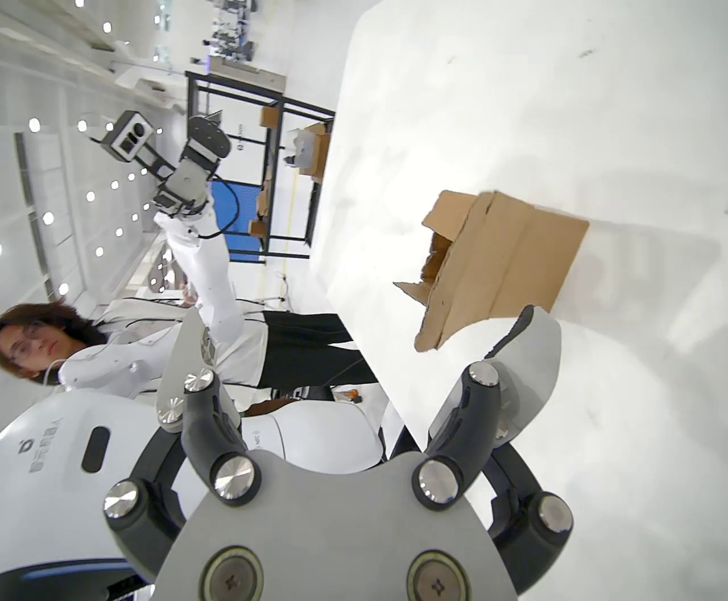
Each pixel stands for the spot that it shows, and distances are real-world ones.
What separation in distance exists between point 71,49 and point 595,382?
6697 millimetres

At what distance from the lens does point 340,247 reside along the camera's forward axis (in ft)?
2.146

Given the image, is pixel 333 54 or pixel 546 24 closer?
pixel 546 24

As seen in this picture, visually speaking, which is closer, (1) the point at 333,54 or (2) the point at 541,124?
(2) the point at 541,124

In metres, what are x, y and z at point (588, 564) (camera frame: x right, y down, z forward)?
(0.189, 0.202, 0.179)

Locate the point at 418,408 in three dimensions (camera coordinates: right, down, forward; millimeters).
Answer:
(104, 157, 380)

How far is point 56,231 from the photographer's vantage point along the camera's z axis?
374.1 centimetres

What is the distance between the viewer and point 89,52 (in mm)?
3986

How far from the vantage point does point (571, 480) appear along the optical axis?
0.200m

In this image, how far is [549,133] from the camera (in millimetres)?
218

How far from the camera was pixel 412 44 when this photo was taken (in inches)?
15.39

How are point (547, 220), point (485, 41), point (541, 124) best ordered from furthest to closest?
point (485, 41)
point (541, 124)
point (547, 220)

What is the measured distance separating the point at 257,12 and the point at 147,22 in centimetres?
175.0

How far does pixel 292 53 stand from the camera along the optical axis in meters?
3.673

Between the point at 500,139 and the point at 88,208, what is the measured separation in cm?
597.3

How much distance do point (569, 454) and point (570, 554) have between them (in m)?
0.080

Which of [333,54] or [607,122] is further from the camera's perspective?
[333,54]

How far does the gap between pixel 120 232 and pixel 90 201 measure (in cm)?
74.9

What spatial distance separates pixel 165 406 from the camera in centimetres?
8.4

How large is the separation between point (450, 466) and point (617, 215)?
227 mm

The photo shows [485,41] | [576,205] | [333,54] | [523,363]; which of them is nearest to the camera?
[523,363]

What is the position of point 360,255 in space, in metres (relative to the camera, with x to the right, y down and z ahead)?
(0.033, -0.082, 0.556)

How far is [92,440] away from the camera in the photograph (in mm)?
357
